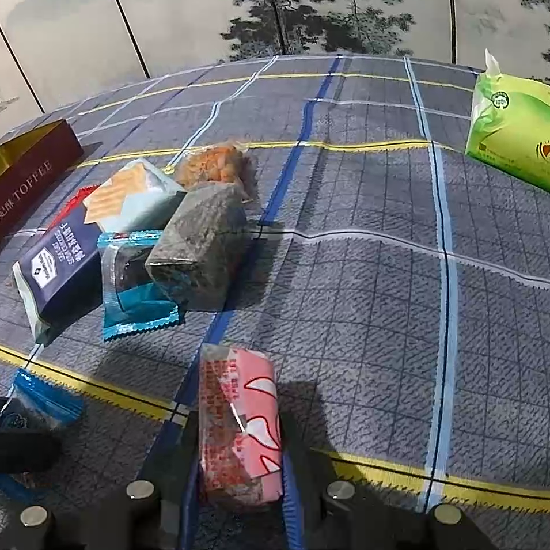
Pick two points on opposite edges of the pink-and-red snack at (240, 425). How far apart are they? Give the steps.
True span ≈ 2.2 cm
Opposite edges: (200, 427), (278, 424)
Apparent span = √((278 − 200)² + (427 − 424)²) = 78 px
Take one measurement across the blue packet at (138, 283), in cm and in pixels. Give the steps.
True span ≈ 5.0 cm
Opposite edges: (136, 231), (141, 330)
Apparent span = √((141 − 136)² + (330 − 231)²) = 99 px
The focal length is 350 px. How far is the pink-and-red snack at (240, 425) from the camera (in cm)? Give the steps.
Depth = focal length × true span ÷ apparent span = 350 × 2.2 ÷ 78 = 9.9 cm
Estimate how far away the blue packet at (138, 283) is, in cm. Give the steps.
Depth = focal length × true span ÷ apparent span = 350 × 5.0 ÷ 99 = 17.7 cm
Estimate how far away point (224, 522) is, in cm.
11.1
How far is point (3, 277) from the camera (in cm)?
23.4
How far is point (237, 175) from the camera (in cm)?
20.9
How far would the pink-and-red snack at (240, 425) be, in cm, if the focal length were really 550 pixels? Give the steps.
Depth = focal length × true span ÷ apparent span = 550 × 2.2 ÷ 78 = 15.5 cm
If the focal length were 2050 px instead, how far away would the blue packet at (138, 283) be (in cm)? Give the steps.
Depth = focal length × true span ÷ apparent span = 2050 × 5.0 ÷ 99 = 103.5 cm
